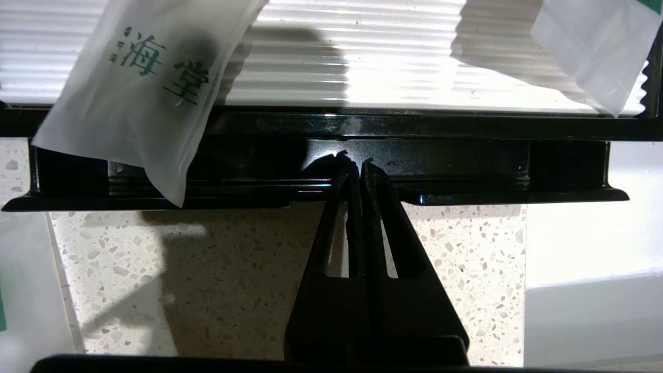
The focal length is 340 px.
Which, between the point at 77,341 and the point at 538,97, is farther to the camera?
the point at 77,341

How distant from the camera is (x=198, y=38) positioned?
0.260 ft

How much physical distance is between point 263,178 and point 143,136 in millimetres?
69

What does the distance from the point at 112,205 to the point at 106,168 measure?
0.03 metres

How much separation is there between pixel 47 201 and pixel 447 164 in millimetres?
154

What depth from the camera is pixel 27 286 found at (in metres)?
0.14

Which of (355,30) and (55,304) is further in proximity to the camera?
(55,304)

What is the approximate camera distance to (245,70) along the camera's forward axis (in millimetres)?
96

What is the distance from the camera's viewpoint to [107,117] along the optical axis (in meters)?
0.08

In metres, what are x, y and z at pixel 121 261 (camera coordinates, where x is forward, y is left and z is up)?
(0.159, 0.100, -0.034)

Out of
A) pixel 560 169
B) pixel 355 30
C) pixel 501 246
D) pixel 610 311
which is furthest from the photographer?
pixel 610 311

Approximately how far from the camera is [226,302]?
167 millimetres

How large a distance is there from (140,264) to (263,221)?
62mm

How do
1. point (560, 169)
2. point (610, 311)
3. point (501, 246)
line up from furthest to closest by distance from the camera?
point (610, 311), point (501, 246), point (560, 169)

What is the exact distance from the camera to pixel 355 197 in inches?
4.45

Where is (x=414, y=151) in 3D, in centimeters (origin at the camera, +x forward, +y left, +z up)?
(15.8, -3.9, 1.8)

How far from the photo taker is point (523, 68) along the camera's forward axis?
4.17 inches

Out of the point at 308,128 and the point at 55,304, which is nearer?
the point at 308,128

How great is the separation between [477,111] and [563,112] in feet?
0.10

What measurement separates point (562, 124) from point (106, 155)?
5.32 inches

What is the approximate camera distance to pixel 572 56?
0.09 m

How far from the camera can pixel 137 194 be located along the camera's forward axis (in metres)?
0.11

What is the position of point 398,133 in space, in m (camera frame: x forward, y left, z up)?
(0.104, -0.021, 0.017)
